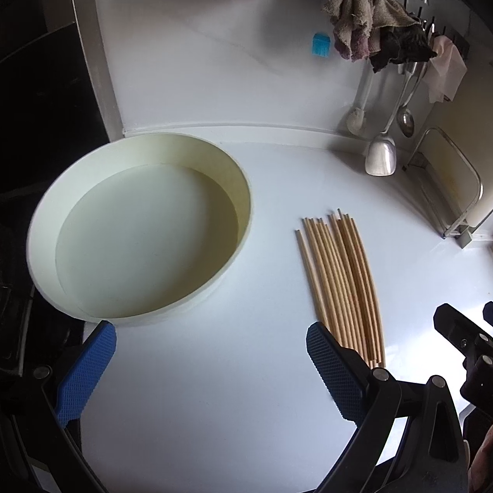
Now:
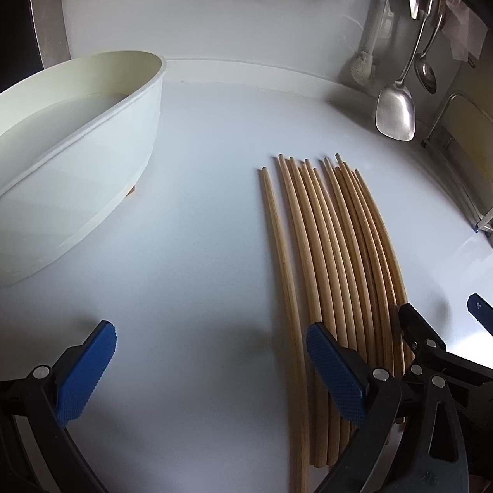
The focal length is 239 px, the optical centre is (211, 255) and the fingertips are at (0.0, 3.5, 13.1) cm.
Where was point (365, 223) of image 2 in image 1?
[356, 263]
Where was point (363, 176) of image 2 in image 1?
[355, 222]
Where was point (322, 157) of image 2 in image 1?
[329, 212]
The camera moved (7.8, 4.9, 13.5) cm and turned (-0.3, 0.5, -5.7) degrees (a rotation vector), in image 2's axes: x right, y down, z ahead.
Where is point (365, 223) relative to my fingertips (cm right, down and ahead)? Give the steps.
Same point in image 1: (356, 263)
Lens distortion: too large to triangulate
Depth by eye ≈ 15.9 cm
Right of the camera ≈ 12.2 cm
Down from the camera ≈ -2.5 cm
From the fingertips = (right, down, depth) - fingertips = (12.2, -2.5, 15.9) - (0.0, 3.5, 13.1) = (12.2, -6.0, 2.8) cm
Is that point where the fingertips would close? no
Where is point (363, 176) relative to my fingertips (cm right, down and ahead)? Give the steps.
Same point in image 1: (355, 222)
Lens distortion: too large to triangulate
Depth by eye ≈ 20.2 cm
Right of the camera ≈ 15.9 cm
Down from the camera ≈ -8.2 cm
From the fingertips = (right, down, depth) - fingertips = (15.9, -8.2, 20.2) - (0.0, 3.5, 13.1) = (15.9, -11.7, 7.1) cm
Is that point where the fingertips would close? no
